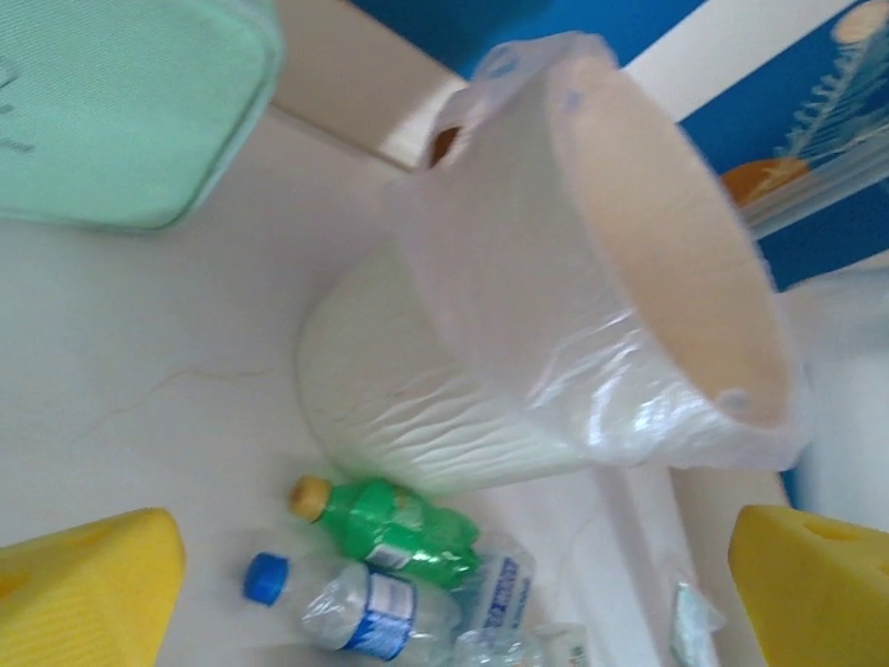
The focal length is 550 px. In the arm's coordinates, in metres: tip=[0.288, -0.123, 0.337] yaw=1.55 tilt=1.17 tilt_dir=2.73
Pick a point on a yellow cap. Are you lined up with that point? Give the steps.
Yellow cap: pixel (310, 496)
Going straight down, the gripper lands at: (67, 638)
Error right in the picture ≈ 0.113 m
Error up in the picture ≈ 0.088 m
Picture right, in the arm's axes = (cos(yaw), sin(yaw)) = (cos(1.55), sin(1.55)) = (0.021, 1.000)
Picture up, in the arm's axes = (-sin(yaw), cos(yaw)) = (-1.000, 0.021)
Move = error right × picture right + error up × picture up = 0.113 × (0.021, 1.000) + 0.088 × (-1.000, 0.021) = (-0.086, 0.115) m
Goal = tip + move = (0.288, -0.123) + (-0.086, 0.115) = (0.202, -0.008) m
Length of the move = √((-0.086)² + 0.115²) = 0.144 m
Lined up (within 0.02 m)? 0.144 ≥ 0.02, so no
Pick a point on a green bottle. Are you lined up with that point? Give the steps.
Green bottle: pixel (381, 524)
Going straight down, the gripper lands at: (67, 638)
Error right in the picture ≈ 0.164 m
Error up in the picture ≈ 0.075 m
Picture right, in the arm's axes = (cos(yaw), sin(yaw)) = (cos(1.55), sin(1.55)) = (0.021, 1.000)
Picture up, in the arm's axes = (-sin(yaw), cos(yaw)) = (-1.000, 0.021)
Move = error right × picture right + error up × picture up = 0.164 × (0.021, 1.000) + 0.075 × (-1.000, 0.021) = (-0.072, 0.166) m
Goal = tip + move = (0.288, -0.123) + (-0.072, 0.166) = (0.216, 0.043) m
Length of the move = √((-0.072)² + 0.166²) = 0.181 m
Lined up (within 0.02 m)? 0.181 ≥ 0.02, so no
